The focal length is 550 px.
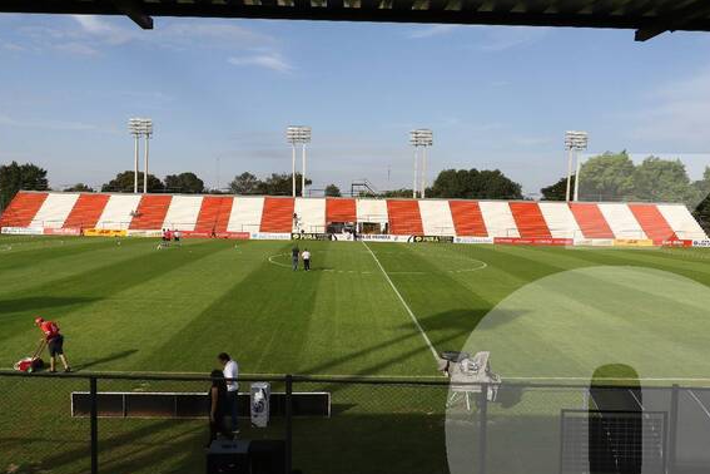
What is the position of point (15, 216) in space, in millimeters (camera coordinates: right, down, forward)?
(-42157, -2559, 68279)

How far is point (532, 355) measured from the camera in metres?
15.9

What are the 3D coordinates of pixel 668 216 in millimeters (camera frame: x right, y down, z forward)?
(39441, -2592, 70485)

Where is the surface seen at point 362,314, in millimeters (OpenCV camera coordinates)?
(282, 2915, 20956)

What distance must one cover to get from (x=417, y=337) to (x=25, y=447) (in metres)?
11.3

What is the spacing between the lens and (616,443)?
22.9 ft

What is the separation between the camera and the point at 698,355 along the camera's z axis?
53.6ft

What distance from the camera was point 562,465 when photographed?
23.3 ft

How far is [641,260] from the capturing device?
4490 cm

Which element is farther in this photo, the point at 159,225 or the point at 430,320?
the point at 159,225

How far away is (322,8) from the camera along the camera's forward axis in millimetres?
6549

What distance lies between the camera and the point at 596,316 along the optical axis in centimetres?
2146

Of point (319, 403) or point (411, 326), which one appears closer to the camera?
point (319, 403)

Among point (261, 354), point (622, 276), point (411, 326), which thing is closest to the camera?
point (261, 354)

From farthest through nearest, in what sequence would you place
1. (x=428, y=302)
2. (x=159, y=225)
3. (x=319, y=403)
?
(x=159, y=225)
(x=428, y=302)
(x=319, y=403)

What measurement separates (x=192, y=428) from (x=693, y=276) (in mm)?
34449

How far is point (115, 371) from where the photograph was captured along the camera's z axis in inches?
532

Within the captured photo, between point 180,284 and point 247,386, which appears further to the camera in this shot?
point 180,284

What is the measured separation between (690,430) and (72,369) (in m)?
13.3

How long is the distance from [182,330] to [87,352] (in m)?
3.09

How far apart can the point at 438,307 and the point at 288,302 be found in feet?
20.1

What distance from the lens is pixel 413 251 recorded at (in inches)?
1941

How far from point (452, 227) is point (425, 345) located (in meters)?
54.6
